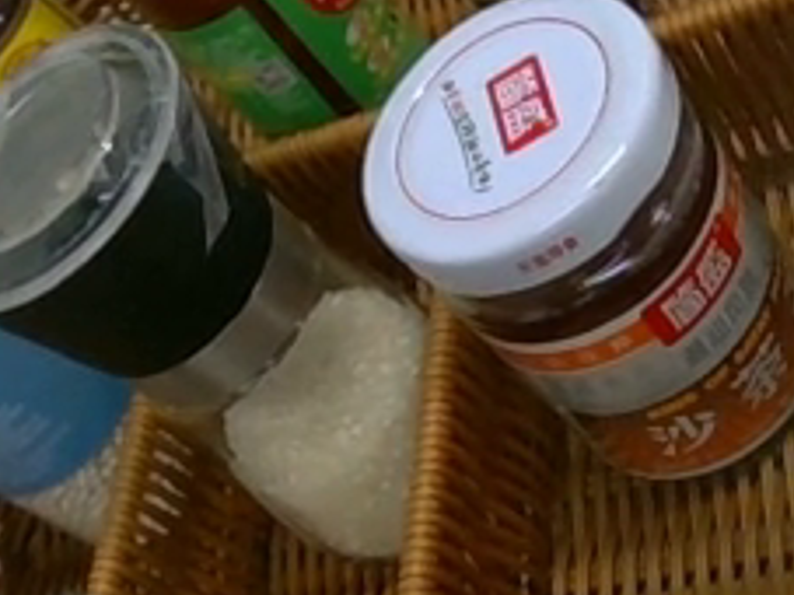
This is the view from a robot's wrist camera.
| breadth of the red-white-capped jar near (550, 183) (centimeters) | 5.5 |
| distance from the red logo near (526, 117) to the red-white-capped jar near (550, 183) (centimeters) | 1.7 |
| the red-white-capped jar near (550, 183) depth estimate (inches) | 9.3 |
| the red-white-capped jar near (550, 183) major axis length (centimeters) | 10.5 |
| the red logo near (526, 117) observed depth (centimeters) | 24.6 |
